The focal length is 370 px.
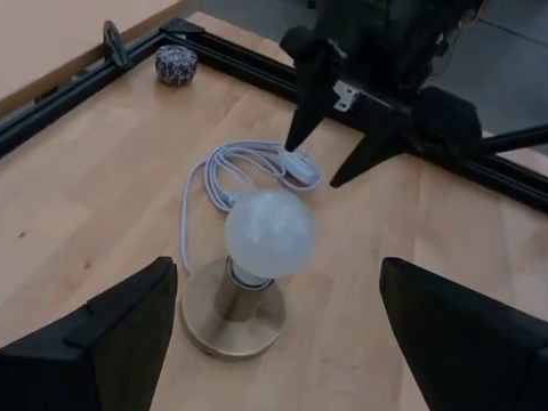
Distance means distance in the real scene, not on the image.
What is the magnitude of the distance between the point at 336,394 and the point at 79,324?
31.3 centimetres

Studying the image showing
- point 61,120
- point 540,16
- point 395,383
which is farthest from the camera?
point 540,16

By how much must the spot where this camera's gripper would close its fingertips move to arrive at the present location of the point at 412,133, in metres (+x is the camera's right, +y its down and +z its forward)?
(0.101, -0.074, 0.174)

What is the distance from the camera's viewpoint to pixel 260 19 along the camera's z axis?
266.2 cm

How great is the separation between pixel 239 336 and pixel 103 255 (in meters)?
0.152

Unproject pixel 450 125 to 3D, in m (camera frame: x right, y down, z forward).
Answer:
(0.118, -0.054, 0.259)

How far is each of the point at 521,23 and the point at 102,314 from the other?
524.4 centimetres

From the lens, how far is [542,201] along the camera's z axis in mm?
606

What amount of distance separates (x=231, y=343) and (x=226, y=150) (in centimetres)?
25.4

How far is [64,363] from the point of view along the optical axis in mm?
49

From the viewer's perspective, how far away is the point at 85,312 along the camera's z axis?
6.7cm

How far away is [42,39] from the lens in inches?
21.34

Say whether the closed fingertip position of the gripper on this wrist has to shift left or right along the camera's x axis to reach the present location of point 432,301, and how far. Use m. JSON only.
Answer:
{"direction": "right", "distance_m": 0.034}

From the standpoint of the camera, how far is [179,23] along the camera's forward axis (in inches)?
25.58

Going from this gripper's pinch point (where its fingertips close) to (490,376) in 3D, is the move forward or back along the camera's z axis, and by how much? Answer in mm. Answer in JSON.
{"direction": "back", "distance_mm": 41}

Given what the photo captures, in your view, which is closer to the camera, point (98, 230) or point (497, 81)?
point (98, 230)

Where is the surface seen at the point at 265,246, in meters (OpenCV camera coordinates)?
(-0.006, 0.025, 0.227)

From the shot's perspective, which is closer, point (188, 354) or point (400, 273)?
point (400, 273)

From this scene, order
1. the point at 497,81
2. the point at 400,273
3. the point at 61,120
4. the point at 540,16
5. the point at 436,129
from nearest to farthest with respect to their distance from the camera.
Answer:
the point at 400,273 < the point at 436,129 < the point at 61,120 < the point at 497,81 < the point at 540,16

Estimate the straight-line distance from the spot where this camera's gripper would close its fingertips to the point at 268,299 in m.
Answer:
0.262

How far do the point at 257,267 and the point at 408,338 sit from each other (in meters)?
0.143

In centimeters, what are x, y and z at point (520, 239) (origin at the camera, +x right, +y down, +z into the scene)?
(34.9, 4.8, 55.1)

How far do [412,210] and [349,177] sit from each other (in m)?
0.244

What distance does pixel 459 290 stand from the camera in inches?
3.39

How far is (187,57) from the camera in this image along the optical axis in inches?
21.59

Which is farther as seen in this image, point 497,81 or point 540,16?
point 540,16

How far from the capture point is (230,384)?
0.999ft
